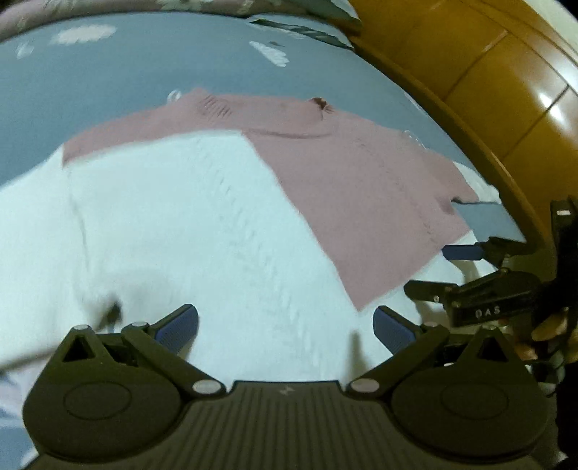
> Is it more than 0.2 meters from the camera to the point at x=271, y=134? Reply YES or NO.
YES
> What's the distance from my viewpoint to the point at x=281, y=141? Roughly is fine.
About 0.27 meters
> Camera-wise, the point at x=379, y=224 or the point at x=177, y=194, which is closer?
The point at x=177, y=194
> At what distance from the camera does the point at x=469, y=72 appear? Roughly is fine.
About 0.54 meters
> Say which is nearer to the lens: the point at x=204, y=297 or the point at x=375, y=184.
The point at x=204, y=297
